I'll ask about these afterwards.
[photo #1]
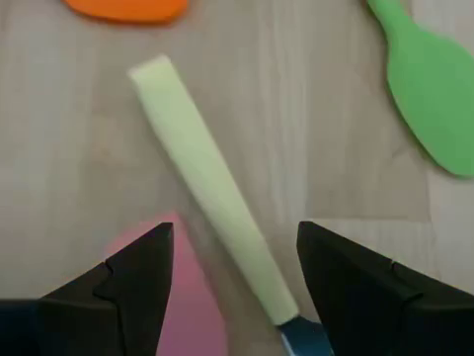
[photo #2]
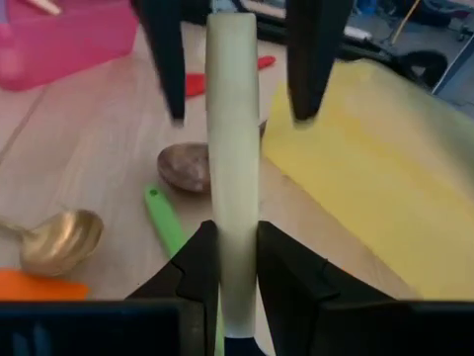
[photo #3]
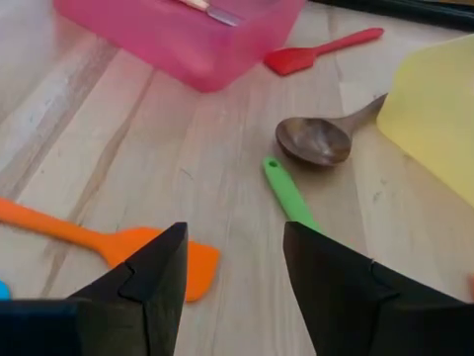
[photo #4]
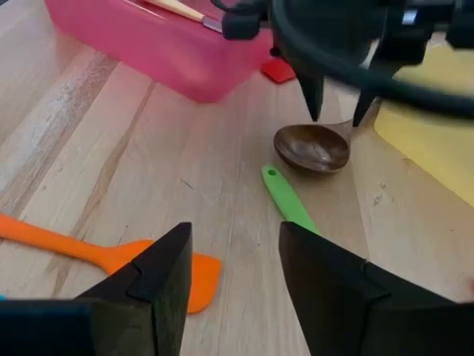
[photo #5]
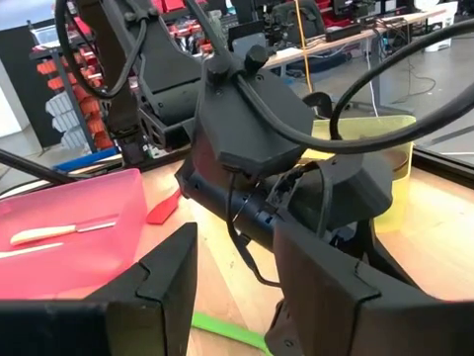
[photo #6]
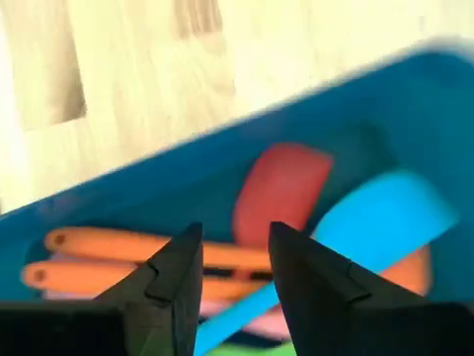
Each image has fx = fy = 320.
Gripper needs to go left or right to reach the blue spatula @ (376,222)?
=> right
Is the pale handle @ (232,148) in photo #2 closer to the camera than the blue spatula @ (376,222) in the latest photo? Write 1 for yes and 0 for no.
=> 1
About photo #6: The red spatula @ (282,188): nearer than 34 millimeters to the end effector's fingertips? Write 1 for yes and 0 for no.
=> 0
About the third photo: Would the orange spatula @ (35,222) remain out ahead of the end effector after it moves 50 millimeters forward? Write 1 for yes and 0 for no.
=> 1
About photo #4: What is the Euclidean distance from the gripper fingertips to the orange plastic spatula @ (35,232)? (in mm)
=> approx. 145 millimeters
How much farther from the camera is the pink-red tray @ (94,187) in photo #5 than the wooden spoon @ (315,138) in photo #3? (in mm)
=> 245 millimeters
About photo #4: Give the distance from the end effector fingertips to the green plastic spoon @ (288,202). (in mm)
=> approx. 128 millimeters
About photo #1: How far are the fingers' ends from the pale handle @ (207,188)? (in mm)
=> approx. 22 millimeters
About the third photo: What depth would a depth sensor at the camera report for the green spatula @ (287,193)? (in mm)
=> approx. 227 millimeters
